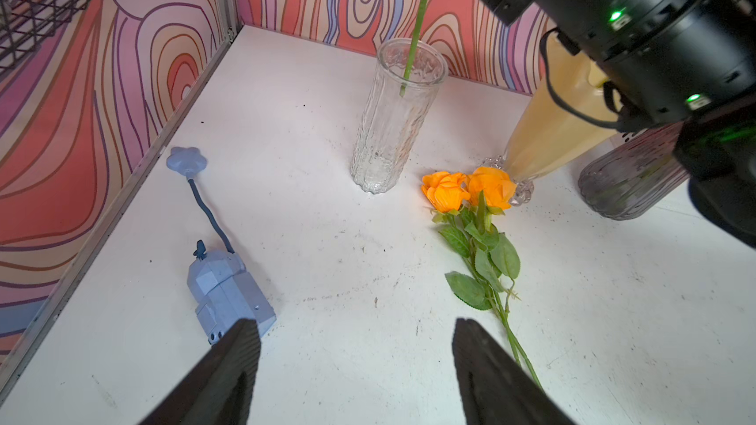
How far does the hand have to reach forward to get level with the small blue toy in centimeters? 14 cm
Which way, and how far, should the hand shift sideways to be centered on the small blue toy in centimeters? left by 12 cm
